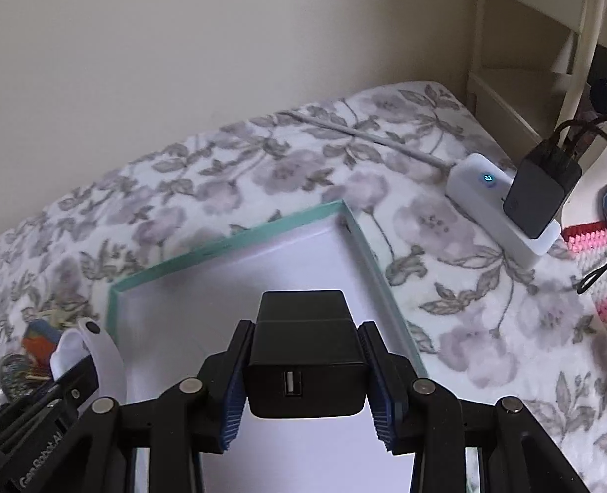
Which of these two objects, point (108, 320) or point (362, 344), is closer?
point (362, 344)

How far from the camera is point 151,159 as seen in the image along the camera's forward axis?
15.47 inches

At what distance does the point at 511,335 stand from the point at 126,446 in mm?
249

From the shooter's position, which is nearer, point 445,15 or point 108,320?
point 108,320

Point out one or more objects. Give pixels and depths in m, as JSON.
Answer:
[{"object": "black plug", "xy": [540, 192], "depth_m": 0.165}, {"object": "watch strap", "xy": [100, 355], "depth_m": 0.132}, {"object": "black USB charger block", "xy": [305, 360], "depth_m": 0.092}, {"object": "white power strip", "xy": [496, 207], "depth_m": 0.222}]

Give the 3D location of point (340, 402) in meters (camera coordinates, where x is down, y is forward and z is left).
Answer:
(0.053, 0.093, -0.013)

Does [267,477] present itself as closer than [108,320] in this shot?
Yes

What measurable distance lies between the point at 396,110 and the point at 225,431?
39.2 centimetres

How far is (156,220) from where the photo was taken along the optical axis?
0.321m

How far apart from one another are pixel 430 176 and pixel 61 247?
1.613 ft

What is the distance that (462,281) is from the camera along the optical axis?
0.224 metres

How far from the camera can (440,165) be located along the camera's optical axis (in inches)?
11.40

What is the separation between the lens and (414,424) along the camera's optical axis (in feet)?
0.213

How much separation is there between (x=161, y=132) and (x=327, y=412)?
43.2 centimetres

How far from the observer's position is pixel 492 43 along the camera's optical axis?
33.6 cm

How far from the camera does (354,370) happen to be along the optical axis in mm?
91

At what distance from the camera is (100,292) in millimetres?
283

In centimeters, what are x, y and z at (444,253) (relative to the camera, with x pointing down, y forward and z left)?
(0.6, 23.9, -12.0)
